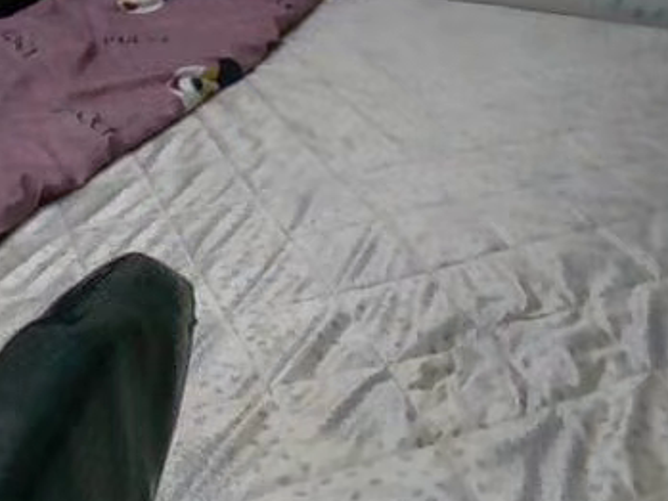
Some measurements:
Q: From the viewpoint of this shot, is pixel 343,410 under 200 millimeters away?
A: No
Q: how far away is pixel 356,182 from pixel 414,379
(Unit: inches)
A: 11.8 inches
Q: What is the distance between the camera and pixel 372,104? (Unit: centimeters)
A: 99.8 centimeters
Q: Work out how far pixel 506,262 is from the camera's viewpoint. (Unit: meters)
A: 0.714 meters
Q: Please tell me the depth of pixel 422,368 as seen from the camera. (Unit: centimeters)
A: 60.4 centimeters
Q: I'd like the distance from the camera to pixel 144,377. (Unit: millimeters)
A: 85 millimeters
